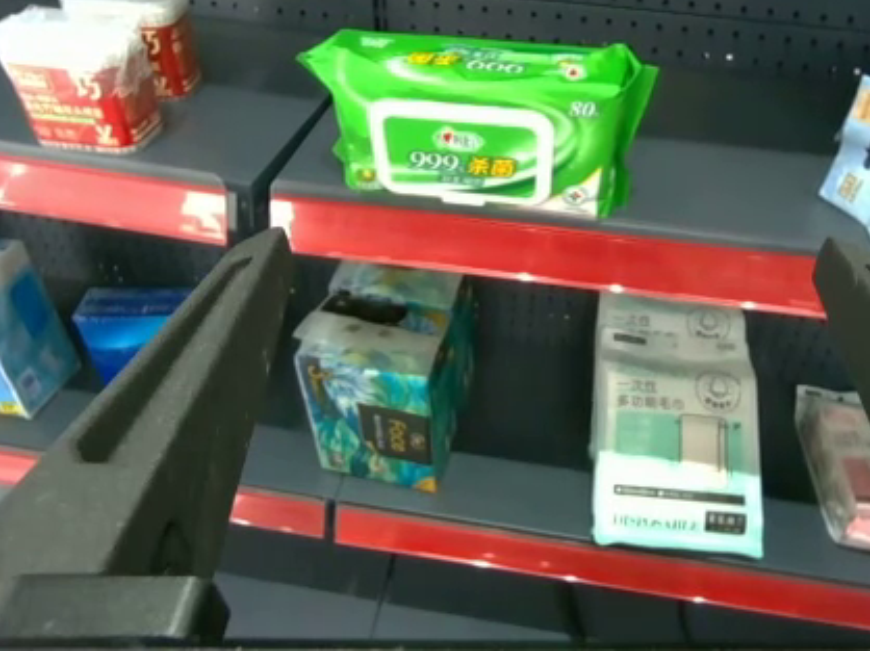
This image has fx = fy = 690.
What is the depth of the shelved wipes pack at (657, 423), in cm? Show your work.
True size ≈ 17.2 cm
Edges: (594, 421), (756, 428)
Apparent size = √((756 - 594)² + (428 - 421)²) = 162 px
Depth = focal length × true size / apparent size = 690 × 17.2 / 162 = 73.3 cm
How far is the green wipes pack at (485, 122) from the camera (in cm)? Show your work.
True size ≈ 18.6 cm
Edges: (339, 115), (634, 131)
Apparent size = √((634 - 339)² + (131 - 115)²) = 295 px
Depth = focal length × true size / apparent size = 690 × 18.6 / 295 = 43.5 cm
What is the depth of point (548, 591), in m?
0.983
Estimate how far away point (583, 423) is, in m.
0.819
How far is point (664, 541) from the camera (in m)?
0.683
